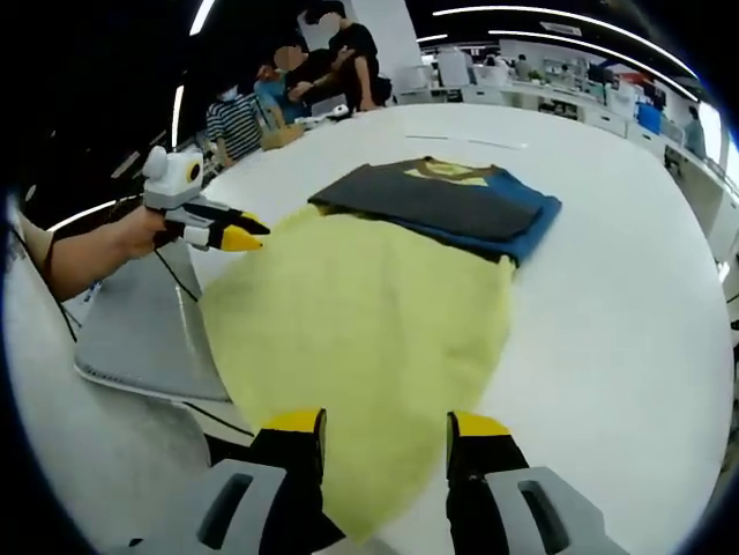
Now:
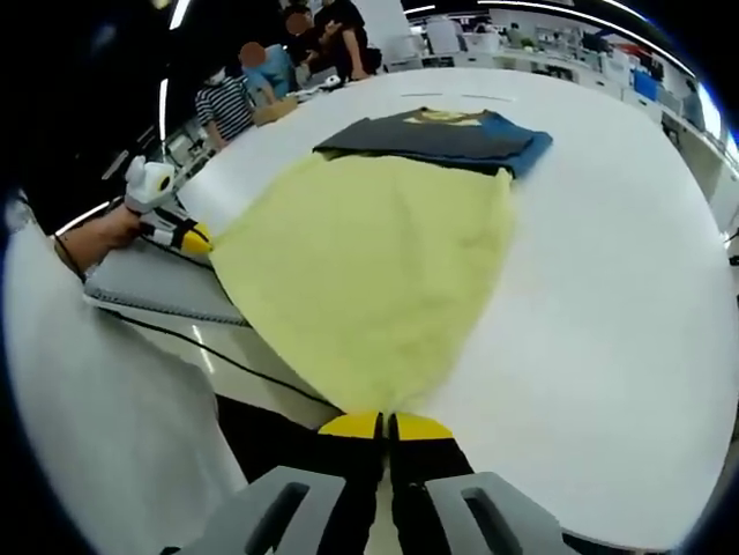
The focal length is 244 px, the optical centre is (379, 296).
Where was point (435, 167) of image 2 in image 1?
[433, 242]
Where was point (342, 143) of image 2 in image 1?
[339, 198]
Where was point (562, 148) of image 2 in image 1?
[572, 212]
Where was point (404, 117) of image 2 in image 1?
[407, 167]
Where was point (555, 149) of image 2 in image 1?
[564, 216]
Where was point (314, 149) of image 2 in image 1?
[309, 201]
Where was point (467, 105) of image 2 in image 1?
[473, 156]
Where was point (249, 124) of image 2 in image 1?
[257, 146]
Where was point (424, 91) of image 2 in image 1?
[430, 134]
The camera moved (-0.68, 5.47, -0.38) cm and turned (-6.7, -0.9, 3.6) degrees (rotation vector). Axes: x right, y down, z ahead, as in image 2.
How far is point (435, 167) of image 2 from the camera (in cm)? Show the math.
Match in image 1: (433, 242)
Lens distortion: too large to triangulate
Depth ≈ 23.0 cm
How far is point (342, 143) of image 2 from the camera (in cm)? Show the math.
Match in image 1: (339, 198)
Lens distortion: too large to triangulate
Depth ≈ 31.3 cm
